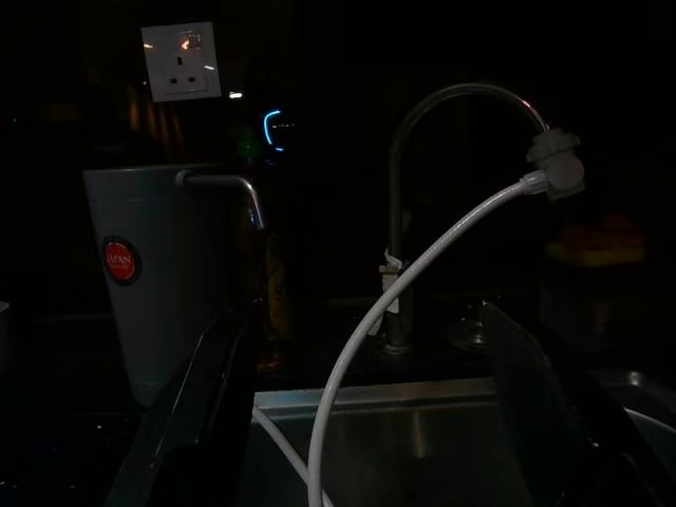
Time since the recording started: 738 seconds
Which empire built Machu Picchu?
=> The Inca Empire built Machu Picchu.
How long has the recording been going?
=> 738 seconds
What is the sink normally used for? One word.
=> Washing
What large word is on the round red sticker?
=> The sticker says "JAPAN".
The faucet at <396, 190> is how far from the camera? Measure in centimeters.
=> 47
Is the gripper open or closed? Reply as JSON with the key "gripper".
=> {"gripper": "open"}
